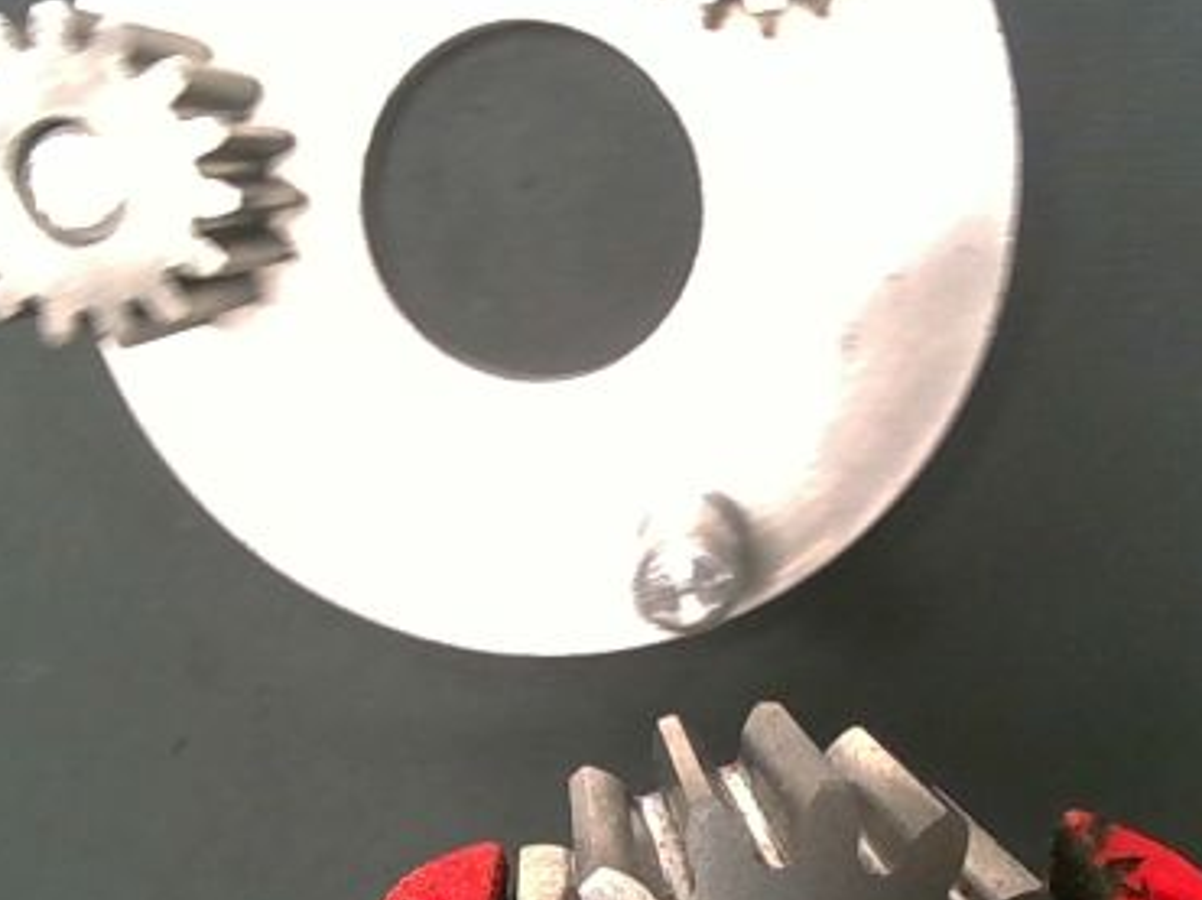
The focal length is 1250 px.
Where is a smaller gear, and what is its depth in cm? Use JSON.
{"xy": [115, 196], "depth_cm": 15.3}
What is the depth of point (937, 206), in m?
0.18
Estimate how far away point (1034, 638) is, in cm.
19.6
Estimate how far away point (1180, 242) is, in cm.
18.2
